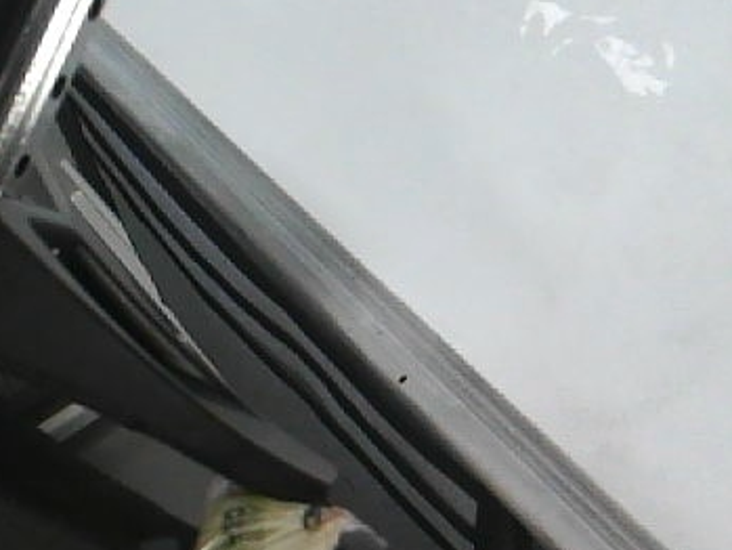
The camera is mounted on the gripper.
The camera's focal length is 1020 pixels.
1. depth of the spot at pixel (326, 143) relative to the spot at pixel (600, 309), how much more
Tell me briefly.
The spot at pixel (326, 143) is farther by 2.3 inches.
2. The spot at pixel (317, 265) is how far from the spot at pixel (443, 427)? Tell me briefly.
Somewhere around 2.5 inches.
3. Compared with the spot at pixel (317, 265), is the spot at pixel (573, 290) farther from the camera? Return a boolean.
False
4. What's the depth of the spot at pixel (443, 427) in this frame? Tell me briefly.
That's 10.6 inches.
